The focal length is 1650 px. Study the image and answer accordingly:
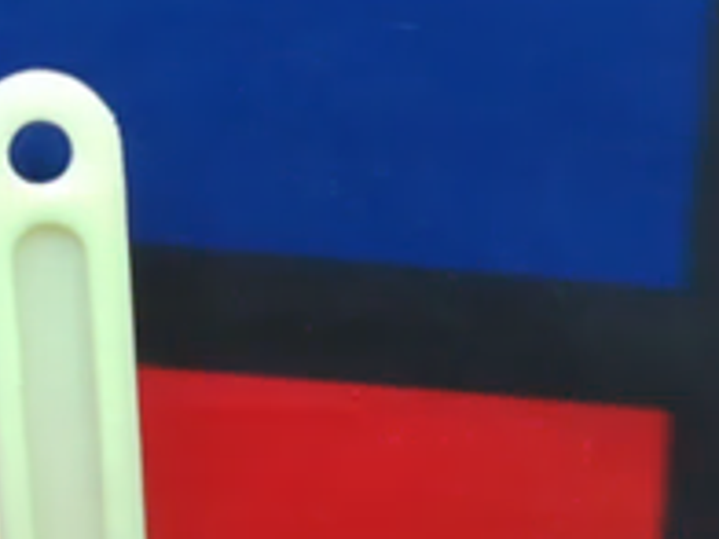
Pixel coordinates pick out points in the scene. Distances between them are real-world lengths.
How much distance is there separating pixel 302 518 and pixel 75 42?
0.284 feet

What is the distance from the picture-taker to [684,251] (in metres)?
0.288

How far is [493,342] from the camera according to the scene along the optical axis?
28.1cm

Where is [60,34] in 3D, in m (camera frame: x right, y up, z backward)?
(-0.048, 0.038, -0.265)

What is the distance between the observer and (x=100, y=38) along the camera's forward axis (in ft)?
0.875

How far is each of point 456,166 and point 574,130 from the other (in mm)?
21

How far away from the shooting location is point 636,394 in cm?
28.6

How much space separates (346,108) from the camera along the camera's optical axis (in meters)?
0.276

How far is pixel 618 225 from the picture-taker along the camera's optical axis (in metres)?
0.286

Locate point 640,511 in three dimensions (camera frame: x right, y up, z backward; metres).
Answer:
(0.046, -0.040, -0.286)

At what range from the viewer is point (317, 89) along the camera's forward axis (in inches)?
10.81

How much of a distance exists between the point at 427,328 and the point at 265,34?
0.055m

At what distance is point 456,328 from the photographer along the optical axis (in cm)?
28.0

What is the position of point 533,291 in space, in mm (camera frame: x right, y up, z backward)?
(29, -4, -283)

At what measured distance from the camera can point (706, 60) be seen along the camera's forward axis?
0.289 metres
